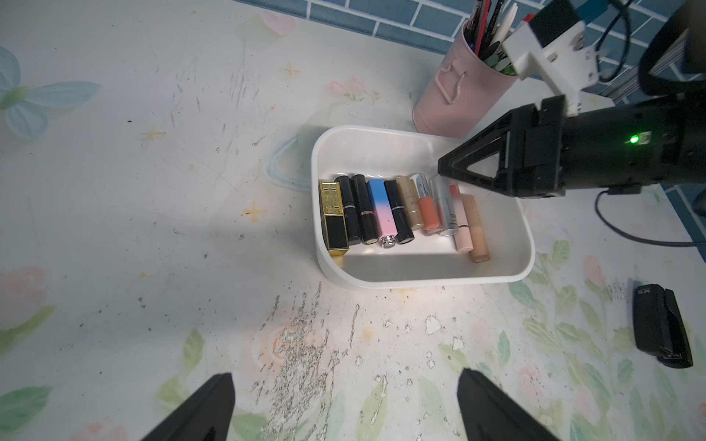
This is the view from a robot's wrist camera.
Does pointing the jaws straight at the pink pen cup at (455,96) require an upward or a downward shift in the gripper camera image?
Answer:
up
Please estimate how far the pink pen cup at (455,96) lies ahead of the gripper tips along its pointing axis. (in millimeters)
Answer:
296
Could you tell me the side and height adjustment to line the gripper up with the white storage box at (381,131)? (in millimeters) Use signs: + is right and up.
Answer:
40, 61
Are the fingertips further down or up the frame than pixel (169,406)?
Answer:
up
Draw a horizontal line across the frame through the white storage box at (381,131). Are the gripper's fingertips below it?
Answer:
yes
